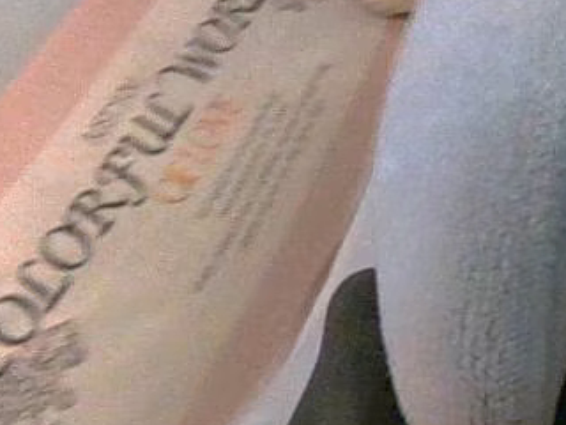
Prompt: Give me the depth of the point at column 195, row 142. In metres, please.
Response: 0.873 metres from the camera.

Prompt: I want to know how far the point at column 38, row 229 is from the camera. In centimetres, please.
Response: I'd say 80.6 centimetres.

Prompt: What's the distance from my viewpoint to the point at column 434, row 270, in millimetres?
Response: Somewhere near 60 millimetres.

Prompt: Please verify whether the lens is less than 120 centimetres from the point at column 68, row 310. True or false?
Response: true

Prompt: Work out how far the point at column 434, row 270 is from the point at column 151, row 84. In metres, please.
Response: ~0.870 metres

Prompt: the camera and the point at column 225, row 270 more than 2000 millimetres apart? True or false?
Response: false

